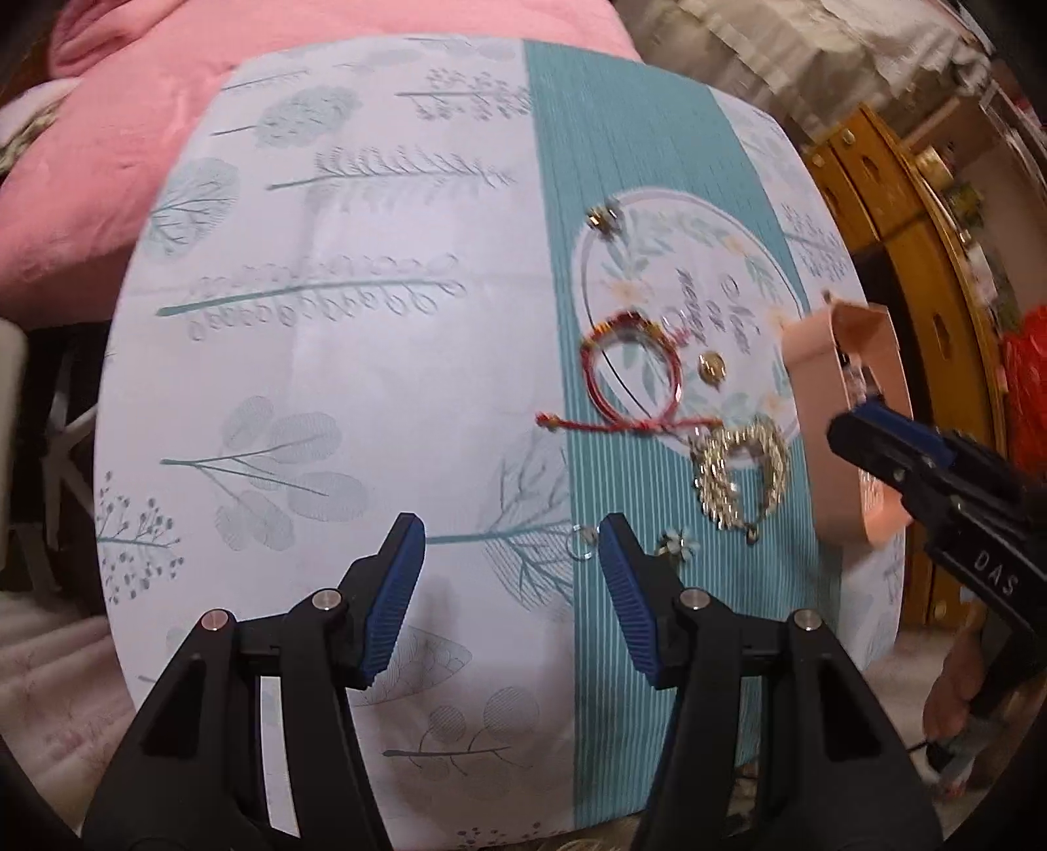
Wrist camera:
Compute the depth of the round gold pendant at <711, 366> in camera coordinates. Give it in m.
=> 0.219 metres
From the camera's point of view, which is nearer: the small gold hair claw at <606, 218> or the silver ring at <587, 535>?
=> the silver ring
